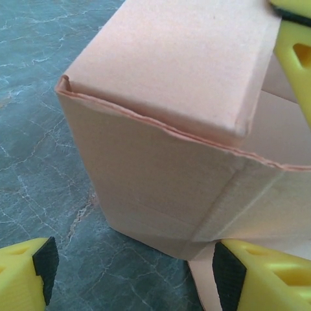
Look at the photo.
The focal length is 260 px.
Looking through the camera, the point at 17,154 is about 14.8 cm away.
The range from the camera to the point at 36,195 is 13.5 cm.
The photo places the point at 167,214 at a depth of 8.7 cm.
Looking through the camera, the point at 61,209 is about 13.4 cm away.
